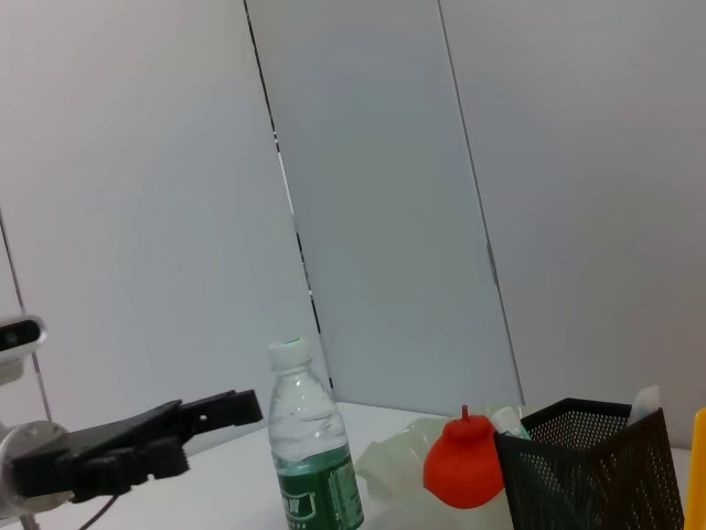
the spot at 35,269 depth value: 0.86 m.
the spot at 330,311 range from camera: 1.04 m.
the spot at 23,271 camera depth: 0.85 m.
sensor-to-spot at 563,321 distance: 0.68 m.
